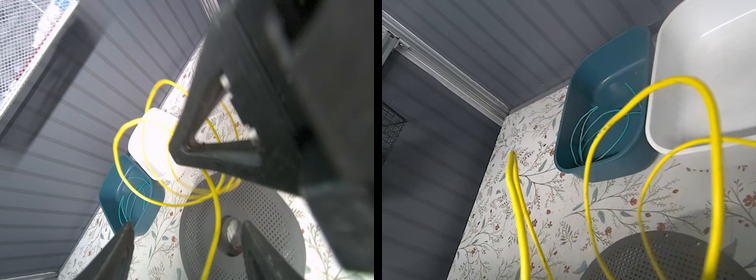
In this picture, how far from the camera is the surface at [633, 150]? about 39.1 centimetres
Roughly how far is the surface at [608, 20] from the surface at [601, 214] in the actual scene? about 36.8 centimetres
From the camera, how far is the surface at [749, 103]? about 38.0 centimetres
Estimate how far the surface at [749, 103] lies from the surface at [539, 211] in the physical scene. about 36.1 centimetres
